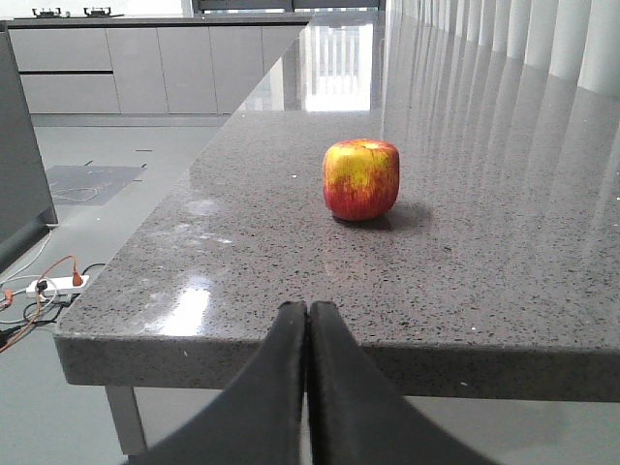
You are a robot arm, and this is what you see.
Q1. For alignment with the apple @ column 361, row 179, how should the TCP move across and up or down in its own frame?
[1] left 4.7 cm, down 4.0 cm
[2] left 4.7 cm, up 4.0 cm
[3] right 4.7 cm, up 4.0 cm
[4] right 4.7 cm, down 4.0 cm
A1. 4

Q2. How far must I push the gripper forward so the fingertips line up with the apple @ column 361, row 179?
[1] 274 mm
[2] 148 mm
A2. 1

